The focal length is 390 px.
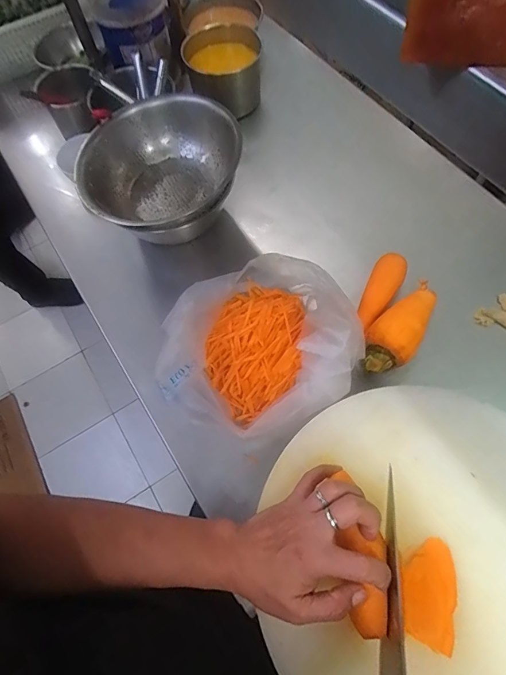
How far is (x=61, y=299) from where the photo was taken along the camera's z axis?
69.42 inches

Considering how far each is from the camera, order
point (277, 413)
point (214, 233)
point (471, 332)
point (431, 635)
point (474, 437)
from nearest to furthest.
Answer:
point (431, 635)
point (474, 437)
point (277, 413)
point (471, 332)
point (214, 233)

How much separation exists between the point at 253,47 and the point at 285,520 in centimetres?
88.1

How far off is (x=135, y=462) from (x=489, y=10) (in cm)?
147.8

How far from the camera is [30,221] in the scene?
67.40 inches

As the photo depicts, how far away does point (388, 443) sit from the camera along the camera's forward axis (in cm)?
45.3

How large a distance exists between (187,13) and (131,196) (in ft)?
1.499

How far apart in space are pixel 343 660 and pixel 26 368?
6.181 feet

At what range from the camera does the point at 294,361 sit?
536 millimetres

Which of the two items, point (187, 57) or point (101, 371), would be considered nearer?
point (187, 57)

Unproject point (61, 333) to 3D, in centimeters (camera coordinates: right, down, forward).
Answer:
(-89.8, -2.0, 184.2)

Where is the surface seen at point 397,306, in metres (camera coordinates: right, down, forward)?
(0.214, -0.045, 0.579)

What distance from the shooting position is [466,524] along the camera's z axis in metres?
0.410

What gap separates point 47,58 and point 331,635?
121.6 centimetres

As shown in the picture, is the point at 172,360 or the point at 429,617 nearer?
the point at 429,617

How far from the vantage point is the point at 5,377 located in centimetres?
180.0

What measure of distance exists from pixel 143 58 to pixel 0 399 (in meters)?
1.344

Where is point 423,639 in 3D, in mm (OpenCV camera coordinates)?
(156, 277, 360)

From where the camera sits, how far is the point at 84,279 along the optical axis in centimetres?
98.9

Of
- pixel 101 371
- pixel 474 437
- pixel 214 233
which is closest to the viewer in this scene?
pixel 474 437

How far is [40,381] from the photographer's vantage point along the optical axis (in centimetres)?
155.4

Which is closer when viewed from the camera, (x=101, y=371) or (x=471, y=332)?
(x=471, y=332)

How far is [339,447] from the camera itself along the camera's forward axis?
456mm
